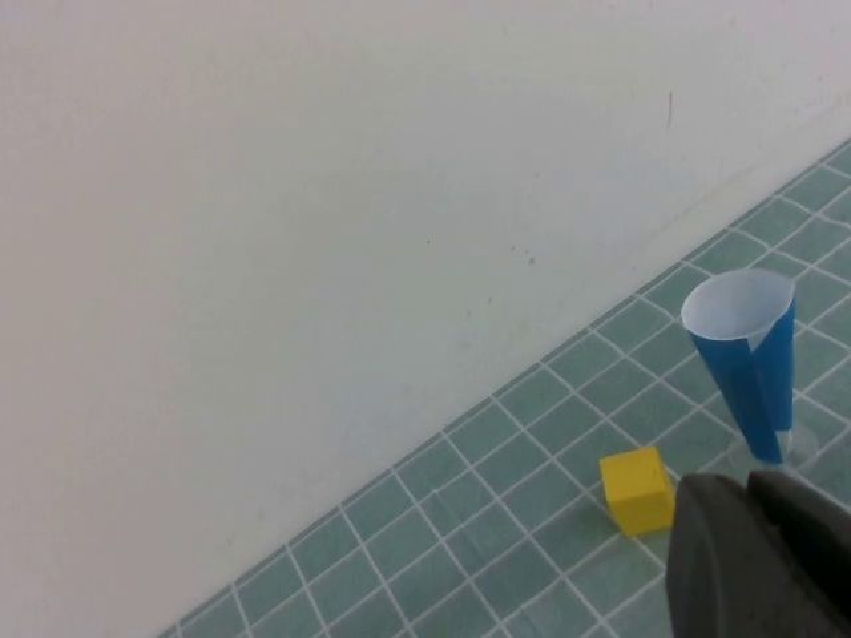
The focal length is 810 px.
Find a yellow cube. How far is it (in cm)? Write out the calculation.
Position in the image: (640, 492)
Edge pixels: (629, 452), (648, 531)
Size in pixels = sqrt((648 - 629)^2 + (531 - 452)^2) = 81 px
Actual size ≈ 5.0 cm
Depth = focal length * actual size / size in pixels = 810 * 5.0 / 81 = 50.0 cm
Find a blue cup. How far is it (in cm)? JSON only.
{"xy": [739, 313], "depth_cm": 44.8}
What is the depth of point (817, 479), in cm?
49.6
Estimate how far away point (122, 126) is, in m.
0.46
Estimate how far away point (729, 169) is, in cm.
70.3
